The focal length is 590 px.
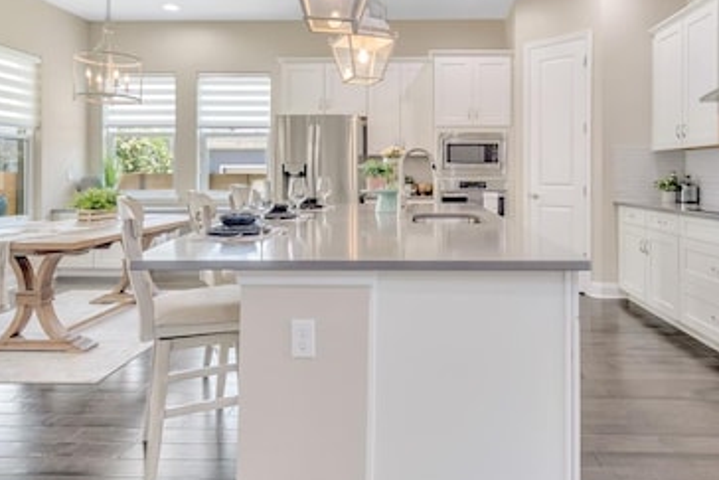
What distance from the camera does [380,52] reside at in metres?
3.53

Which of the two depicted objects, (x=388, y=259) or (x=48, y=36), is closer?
(x=388, y=259)

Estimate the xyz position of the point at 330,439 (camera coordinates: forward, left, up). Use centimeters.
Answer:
(184, 8, -58)

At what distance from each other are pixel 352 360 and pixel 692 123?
3.67 m

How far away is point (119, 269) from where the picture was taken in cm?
648

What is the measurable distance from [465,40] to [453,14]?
0.36m

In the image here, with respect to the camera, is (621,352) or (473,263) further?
(621,352)

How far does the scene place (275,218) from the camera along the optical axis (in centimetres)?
300

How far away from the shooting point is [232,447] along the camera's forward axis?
2.62 m

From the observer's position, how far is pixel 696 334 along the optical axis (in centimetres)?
383

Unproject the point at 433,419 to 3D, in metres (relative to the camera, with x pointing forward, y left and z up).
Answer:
(1.82, -0.23, -0.53)

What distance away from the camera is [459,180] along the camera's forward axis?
6.13 m

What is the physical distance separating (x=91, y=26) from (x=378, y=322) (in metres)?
6.69

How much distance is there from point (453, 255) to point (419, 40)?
544 cm

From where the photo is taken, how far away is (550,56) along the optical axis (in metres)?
5.45

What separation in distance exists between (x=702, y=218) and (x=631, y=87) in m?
1.85

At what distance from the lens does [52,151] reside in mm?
6574

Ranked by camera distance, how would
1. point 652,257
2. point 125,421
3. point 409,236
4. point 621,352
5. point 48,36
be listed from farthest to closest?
point 48,36 → point 652,257 → point 621,352 → point 125,421 → point 409,236

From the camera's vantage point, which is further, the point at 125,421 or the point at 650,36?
the point at 650,36

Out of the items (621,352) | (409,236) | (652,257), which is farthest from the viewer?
(652,257)

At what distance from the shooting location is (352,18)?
228 centimetres

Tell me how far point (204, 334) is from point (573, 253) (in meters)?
1.31

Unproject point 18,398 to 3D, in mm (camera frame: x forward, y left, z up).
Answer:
(3239, 1696, -771)
